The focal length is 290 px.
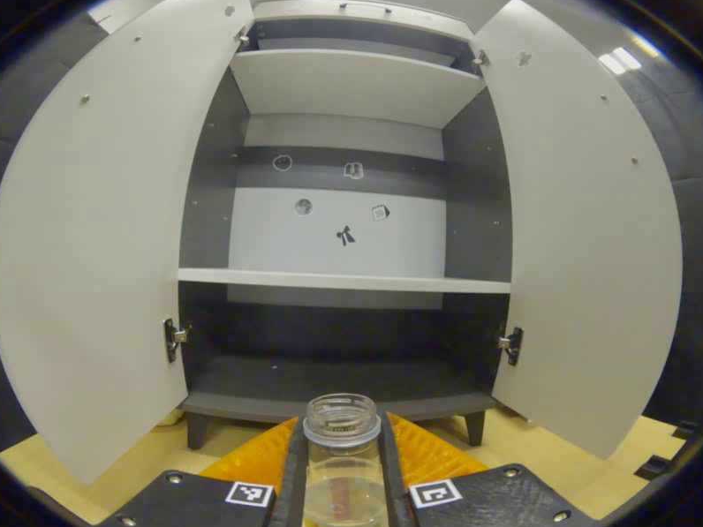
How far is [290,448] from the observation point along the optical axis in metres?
0.098

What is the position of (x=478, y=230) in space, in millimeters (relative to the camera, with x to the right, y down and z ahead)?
(247, -74, 509)

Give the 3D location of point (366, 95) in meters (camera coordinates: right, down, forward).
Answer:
(0.038, -0.438, 0.542)

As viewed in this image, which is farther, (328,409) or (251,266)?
(251,266)

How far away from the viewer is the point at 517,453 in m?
0.357

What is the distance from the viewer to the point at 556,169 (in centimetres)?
28.1

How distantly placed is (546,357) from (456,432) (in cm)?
30.7

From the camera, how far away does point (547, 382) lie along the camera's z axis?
0.883ft

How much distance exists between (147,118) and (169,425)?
599mm

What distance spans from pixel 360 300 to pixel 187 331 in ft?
1.232

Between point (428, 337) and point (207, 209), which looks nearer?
point (207, 209)

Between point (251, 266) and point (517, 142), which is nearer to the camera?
point (517, 142)

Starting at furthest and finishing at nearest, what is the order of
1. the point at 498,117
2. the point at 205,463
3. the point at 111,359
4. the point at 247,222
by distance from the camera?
the point at 247,222 > the point at 498,117 > the point at 205,463 > the point at 111,359

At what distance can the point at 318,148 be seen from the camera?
2.060 ft

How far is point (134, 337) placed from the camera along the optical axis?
22.7cm

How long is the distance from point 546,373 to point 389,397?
246mm

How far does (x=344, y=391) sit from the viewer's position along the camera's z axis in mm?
423

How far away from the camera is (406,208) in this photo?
2.152ft

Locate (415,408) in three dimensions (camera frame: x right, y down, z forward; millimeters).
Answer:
(100, 246, 367)

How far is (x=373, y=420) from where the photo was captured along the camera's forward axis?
11.9 cm

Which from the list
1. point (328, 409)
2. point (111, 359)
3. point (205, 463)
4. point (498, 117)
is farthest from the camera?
point (498, 117)

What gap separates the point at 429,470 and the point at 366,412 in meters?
0.051

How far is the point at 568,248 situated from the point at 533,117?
22.8 cm
